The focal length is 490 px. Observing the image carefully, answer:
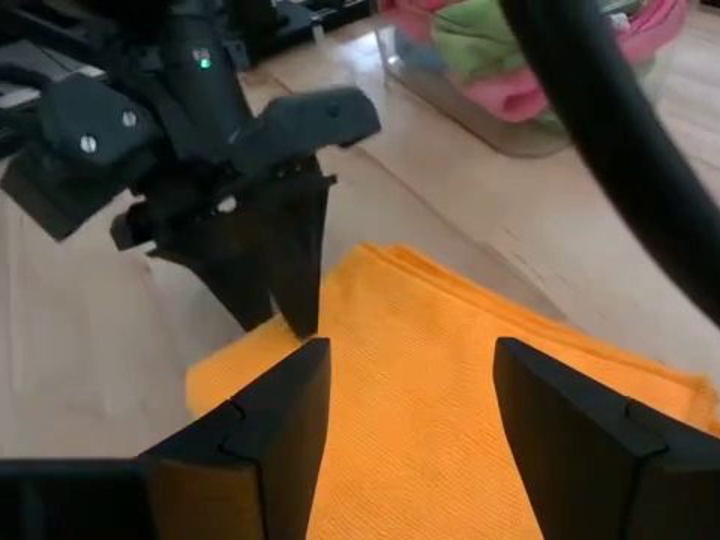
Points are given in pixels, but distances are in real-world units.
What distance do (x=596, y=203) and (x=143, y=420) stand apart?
0.986ft

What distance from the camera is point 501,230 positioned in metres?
0.31

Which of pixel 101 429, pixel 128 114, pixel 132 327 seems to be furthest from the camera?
pixel 132 327

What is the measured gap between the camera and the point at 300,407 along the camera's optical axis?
0.244 ft

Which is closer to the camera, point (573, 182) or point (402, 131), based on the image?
point (573, 182)

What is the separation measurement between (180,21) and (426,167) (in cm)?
20.8

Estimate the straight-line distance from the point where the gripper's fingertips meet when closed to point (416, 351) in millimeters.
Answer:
151

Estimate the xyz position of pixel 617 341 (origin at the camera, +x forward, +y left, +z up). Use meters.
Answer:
(0.239, -0.130, -0.036)

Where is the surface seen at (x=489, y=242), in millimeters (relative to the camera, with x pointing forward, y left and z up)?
(303, -82, 17)

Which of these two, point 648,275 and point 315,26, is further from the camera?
point 315,26

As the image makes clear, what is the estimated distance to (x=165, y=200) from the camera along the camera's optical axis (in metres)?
0.23

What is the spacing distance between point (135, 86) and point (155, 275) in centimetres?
16.1

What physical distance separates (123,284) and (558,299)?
0.28m

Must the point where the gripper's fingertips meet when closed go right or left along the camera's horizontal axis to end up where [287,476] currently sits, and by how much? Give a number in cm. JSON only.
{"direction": "left", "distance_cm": 2.4}

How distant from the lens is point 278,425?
65 mm

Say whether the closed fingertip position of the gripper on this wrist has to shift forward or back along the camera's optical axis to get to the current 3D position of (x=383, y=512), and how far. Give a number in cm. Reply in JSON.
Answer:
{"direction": "forward", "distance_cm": 9.5}

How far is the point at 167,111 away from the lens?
8.06 inches

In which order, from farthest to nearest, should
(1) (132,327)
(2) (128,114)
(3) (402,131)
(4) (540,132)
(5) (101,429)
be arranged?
1. (3) (402,131)
2. (4) (540,132)
3. (1) (132,327)
4. (5) (101,429)
5. (2) (128,114)

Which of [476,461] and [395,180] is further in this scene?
[395,180]

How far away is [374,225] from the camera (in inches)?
13.14

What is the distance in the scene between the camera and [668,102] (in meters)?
0.38

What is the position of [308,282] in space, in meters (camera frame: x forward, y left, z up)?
(0.245, 0.026, -0.007)

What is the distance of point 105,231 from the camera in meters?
0.38

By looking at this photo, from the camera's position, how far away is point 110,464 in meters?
0.04

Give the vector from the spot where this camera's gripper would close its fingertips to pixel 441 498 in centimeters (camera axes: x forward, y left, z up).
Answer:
(9.4, -2.1, -7.8)

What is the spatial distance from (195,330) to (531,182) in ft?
0.80

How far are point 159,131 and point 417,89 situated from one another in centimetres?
30.9
